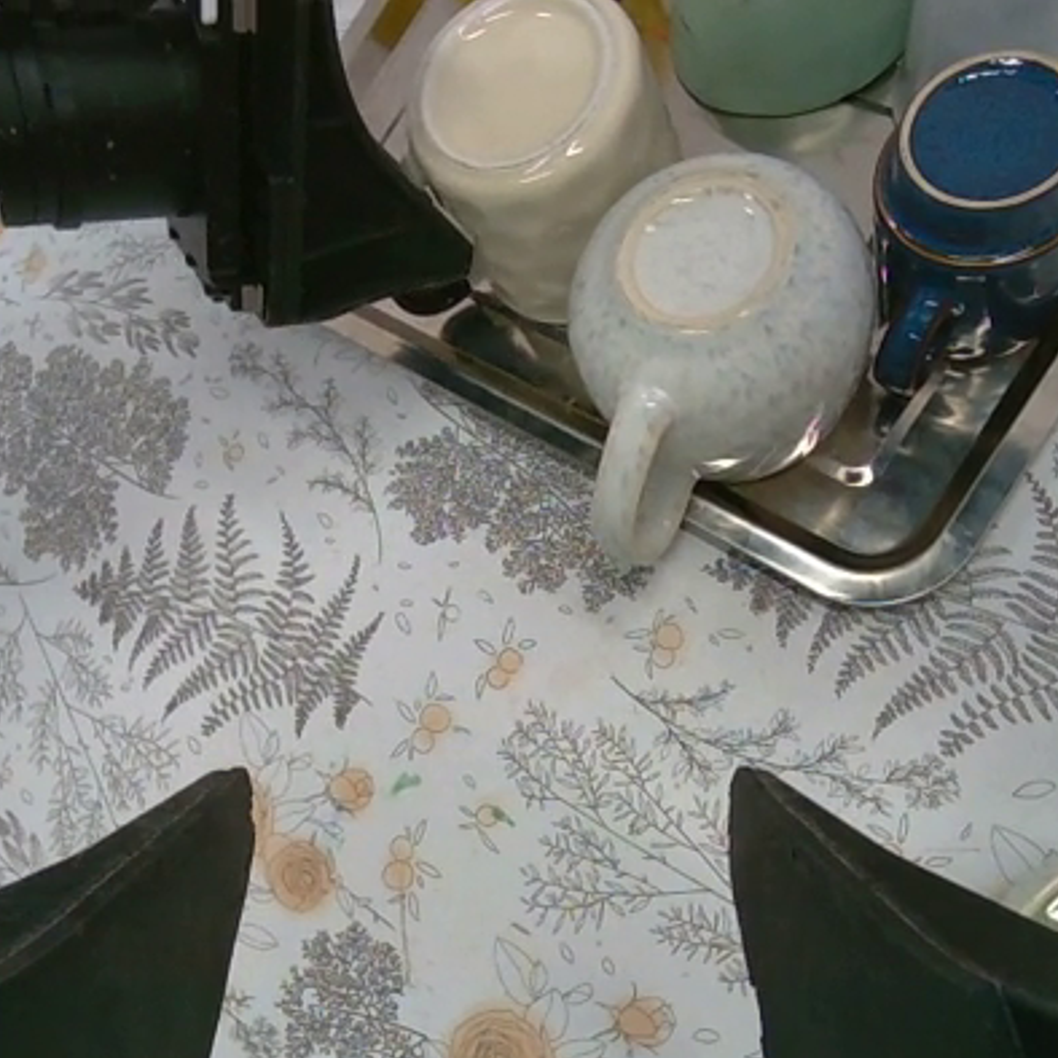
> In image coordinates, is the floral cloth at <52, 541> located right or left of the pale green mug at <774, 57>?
left
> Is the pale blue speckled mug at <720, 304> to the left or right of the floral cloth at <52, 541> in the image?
right
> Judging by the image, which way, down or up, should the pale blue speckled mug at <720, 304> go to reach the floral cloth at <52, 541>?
down
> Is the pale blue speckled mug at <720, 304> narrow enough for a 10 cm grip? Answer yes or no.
yes
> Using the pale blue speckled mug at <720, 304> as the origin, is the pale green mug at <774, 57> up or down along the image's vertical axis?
up
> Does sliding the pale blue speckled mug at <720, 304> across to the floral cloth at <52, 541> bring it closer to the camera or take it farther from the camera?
farther
